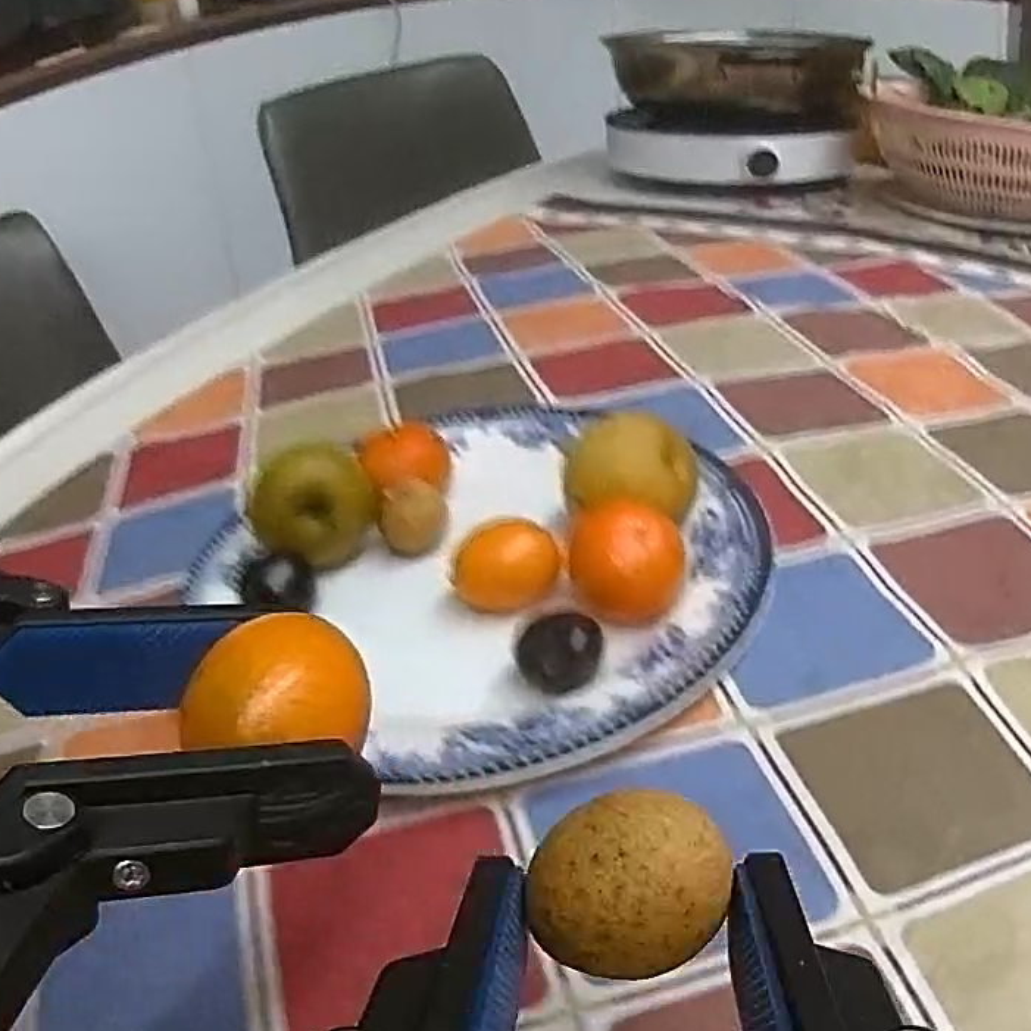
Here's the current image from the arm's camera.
Would a 1 centimeter gap between the fingers be wide enough for the small brown speckled round fruit @ <630, 906>? no
Toward the small brown speckled round fruit @ <630, 906>, does the plate @ <733, 596> need to move up or down in the image? down
Would a robot that picked up the plate @ <733, 596> and carried it to the small brown speckled round fruit @ <630, 906> need to move it farther from the camera or closer to the camera? closer
State which way the plate @ <733, 596> must move sideways for it to be horizontally centred in the photo. left
